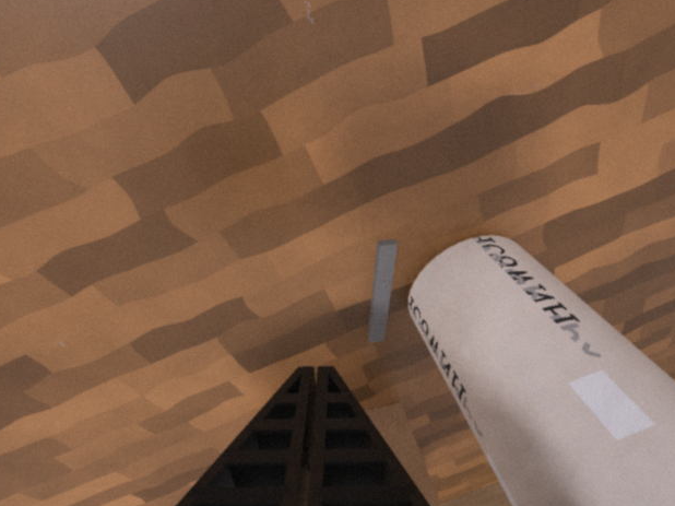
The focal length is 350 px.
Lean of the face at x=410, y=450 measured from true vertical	0 degrees
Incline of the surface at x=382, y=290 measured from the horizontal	0 degrees
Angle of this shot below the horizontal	53 degrees
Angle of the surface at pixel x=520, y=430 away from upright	0 degrees
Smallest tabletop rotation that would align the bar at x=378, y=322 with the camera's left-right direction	89 degrees
